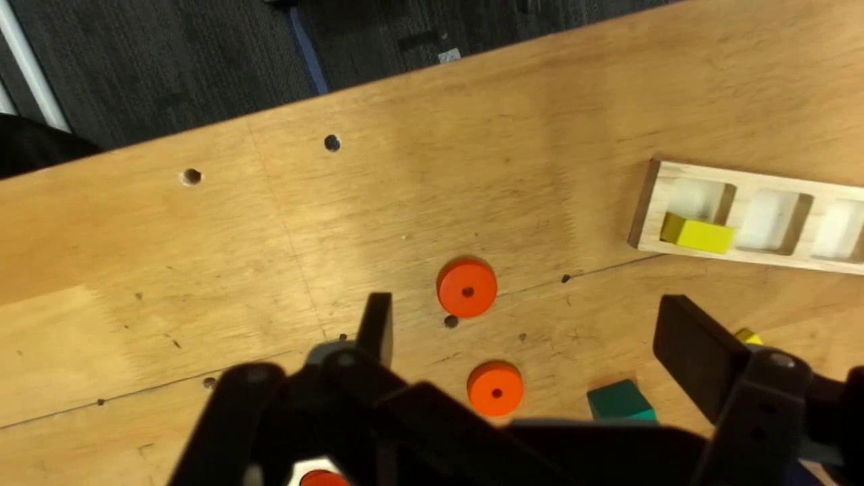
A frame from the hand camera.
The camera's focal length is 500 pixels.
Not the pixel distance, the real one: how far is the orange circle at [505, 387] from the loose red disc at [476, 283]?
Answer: approx. 7.7 cm
